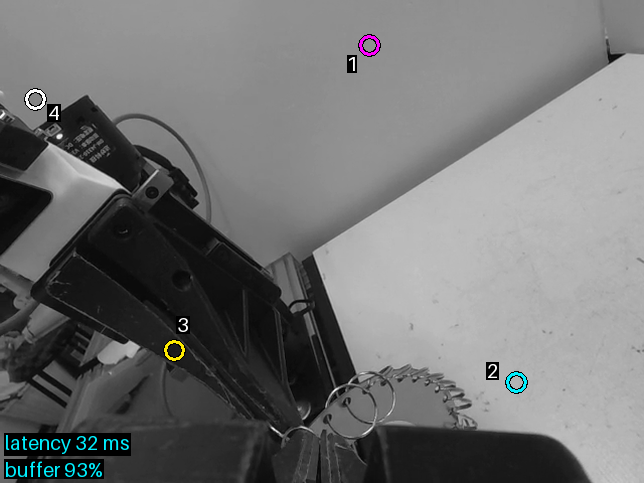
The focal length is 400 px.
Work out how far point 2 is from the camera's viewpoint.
About 39.3 centimeters

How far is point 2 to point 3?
About 35.9 centimeters

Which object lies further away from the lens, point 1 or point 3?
Point 1

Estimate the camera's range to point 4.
About 59.1 centimeters

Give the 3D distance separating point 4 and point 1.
About 53.1 centimeters

